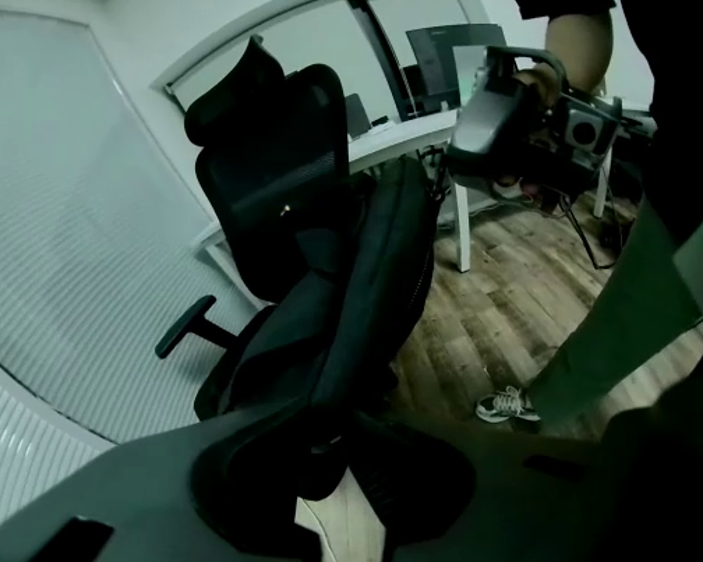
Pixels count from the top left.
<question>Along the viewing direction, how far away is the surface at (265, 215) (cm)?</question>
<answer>55.7</answer>
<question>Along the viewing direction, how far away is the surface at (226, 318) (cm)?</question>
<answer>101.2</answer>
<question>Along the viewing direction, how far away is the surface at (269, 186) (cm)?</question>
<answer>51.0</answer>
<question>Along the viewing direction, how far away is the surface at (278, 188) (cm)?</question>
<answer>50.6</answer>
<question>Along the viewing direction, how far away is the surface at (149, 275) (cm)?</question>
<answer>63.9</answer>
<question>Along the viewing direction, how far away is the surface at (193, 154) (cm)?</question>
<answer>116.0</answer>
